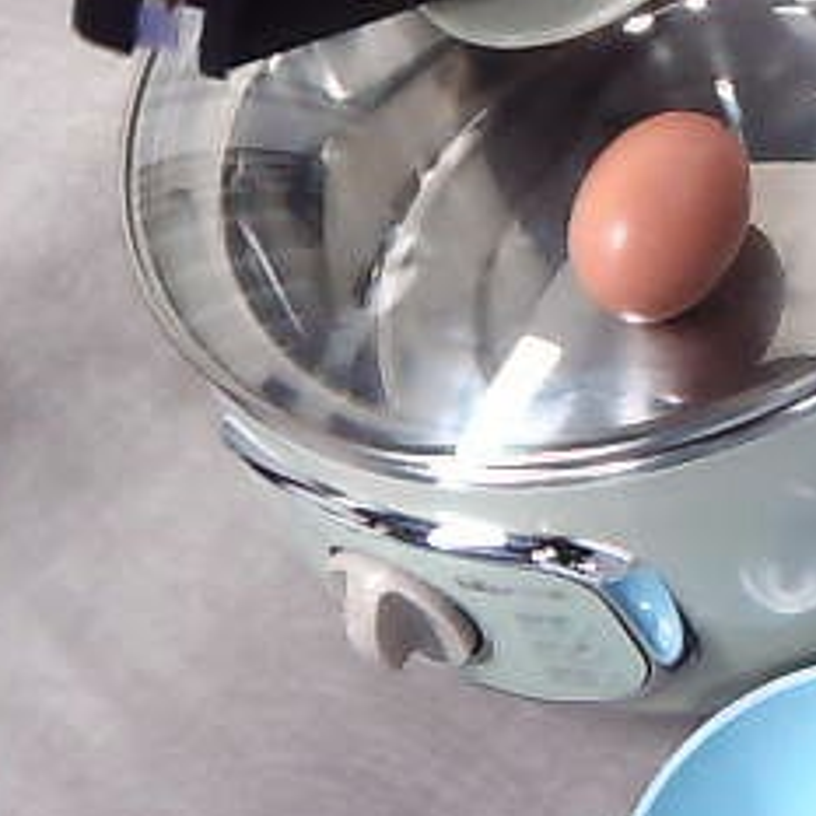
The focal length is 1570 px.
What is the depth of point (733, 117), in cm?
47.0
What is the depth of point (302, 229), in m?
0.42
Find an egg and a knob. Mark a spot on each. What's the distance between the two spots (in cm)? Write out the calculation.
Egg: at (660, 218), depth ≈ 40.3 cm
Knob: at (393, 614), depth ≈ 35.6 cm
Gap in the image plane ≈ 11.7 cm
Depth gap = 40.3 - 35.6 = 4.7 cm
Total distance = √(gap in the image plane² + depth gap²) = √(11.7² + 4.7²) = 12.6 cm
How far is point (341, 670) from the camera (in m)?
0.46
